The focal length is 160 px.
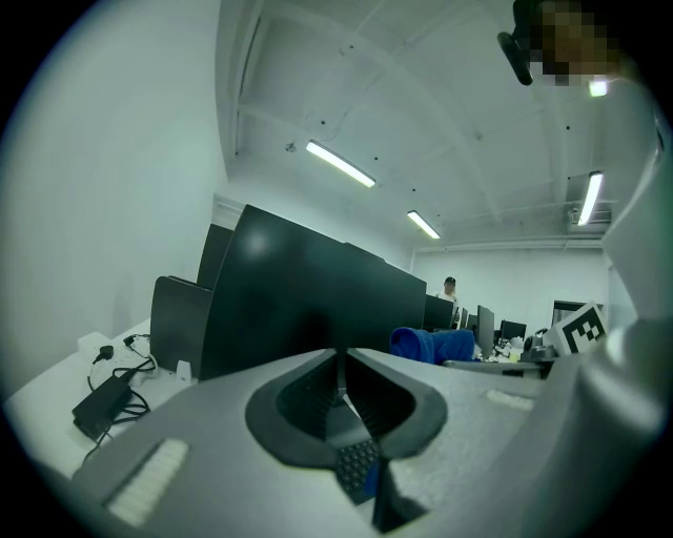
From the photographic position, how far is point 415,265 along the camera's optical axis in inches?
167.46

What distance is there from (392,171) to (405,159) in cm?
36.1

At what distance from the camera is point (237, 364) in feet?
0.696

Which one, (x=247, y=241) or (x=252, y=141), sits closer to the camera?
(x=247, y=241)

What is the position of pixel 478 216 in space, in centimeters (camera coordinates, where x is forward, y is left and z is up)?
(268.6, -307.3, 116.5)

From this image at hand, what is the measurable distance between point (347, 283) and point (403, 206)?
361.0 cm

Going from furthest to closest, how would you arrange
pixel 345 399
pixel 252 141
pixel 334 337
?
1. pixel 252 141
2. pixel 345 399
3. pixel 334 337

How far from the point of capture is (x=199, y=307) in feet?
0.967

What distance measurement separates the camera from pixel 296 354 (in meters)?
0.266

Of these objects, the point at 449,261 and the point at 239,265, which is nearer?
the point at 239,265

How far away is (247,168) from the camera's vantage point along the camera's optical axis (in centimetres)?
259.7

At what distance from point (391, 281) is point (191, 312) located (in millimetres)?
499

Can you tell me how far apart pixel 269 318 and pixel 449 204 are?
3.810m

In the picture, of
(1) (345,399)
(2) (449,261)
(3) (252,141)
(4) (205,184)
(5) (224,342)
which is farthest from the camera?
(2) (449,261)

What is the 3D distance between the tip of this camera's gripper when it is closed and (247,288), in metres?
0.202

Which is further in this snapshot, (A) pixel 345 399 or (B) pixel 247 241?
(A) pixel 345 399

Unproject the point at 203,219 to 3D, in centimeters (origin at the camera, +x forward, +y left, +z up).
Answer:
(199.7, 211.6, 81.0)

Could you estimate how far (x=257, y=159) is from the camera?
2661mm

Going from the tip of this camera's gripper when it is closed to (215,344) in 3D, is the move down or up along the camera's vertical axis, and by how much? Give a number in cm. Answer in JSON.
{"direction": "down", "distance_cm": 6.3}

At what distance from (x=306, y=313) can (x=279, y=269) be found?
95 mm

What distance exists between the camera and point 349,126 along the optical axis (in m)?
1.910

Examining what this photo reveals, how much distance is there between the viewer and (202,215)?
192.0 cm

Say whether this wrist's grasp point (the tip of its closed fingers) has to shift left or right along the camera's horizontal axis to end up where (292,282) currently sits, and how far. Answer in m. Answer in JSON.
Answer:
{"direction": "left", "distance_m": 0.089}

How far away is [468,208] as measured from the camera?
2632mm

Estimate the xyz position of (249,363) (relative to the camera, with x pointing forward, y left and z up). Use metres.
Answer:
(0.223, 0.147, -0.155)

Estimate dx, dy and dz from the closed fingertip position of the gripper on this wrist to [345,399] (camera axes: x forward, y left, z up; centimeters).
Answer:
(30.4, -1.6, -35.2)

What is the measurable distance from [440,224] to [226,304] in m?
4.363
